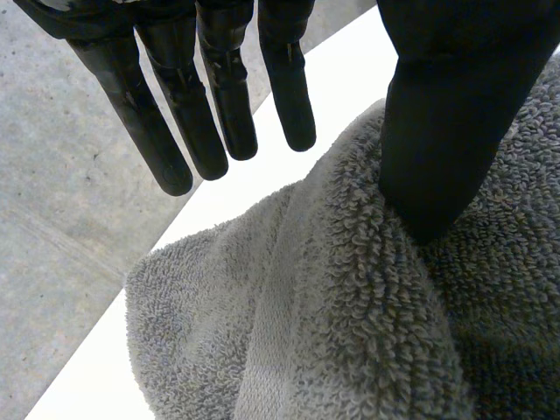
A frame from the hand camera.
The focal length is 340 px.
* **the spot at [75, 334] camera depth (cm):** 52
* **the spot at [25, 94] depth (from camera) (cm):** 51
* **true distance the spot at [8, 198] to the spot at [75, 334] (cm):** 22
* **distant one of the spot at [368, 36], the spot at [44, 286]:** spot at [368, 36]
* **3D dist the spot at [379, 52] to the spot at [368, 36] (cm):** 14
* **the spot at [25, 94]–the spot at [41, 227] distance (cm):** 20
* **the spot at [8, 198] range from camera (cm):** 48
